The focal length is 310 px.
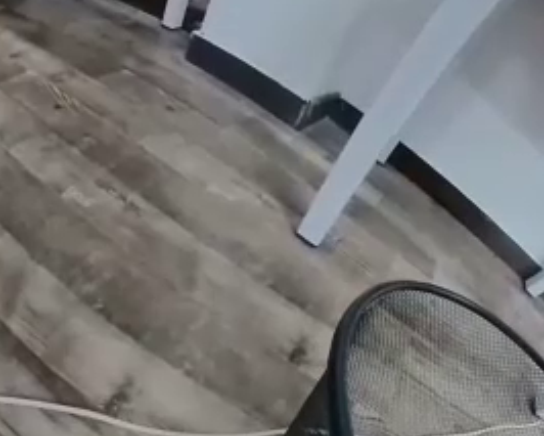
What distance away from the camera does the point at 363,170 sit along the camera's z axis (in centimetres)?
49.0

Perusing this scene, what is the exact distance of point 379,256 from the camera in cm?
66.9

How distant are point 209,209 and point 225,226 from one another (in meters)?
0.046

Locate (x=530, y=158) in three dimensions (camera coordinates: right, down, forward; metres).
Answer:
(0.740, -0.231, 0.742)

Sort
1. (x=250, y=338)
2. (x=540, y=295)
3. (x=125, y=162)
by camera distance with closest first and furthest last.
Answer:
(x=250, y=338)
(x=125, y=162)
(x=540, y=295)

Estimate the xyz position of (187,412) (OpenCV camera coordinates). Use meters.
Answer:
(-0.120, 0.234, 0.348)

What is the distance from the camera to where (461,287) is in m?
0.705

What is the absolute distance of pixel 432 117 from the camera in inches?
34.22

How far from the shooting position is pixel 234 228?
0.591 meters

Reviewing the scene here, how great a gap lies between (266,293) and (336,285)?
0.143 meters

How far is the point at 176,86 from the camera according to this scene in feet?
2.885

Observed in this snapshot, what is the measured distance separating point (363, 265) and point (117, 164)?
52.5cm

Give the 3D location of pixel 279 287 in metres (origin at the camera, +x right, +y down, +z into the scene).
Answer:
(0.010, 0.117, 0.527)

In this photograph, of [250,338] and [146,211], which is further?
[146,211]

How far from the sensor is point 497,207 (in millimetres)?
856

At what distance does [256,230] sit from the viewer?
605 millimetres

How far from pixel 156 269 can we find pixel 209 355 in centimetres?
15.9

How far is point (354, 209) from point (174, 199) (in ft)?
1.346

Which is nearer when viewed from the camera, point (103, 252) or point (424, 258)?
point (103, 252)

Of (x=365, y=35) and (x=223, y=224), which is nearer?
(x=223, y=224)

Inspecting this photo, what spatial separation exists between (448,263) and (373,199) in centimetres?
27.7

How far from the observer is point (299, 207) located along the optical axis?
691 millimetres

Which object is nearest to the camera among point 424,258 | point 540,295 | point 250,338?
point 250,338
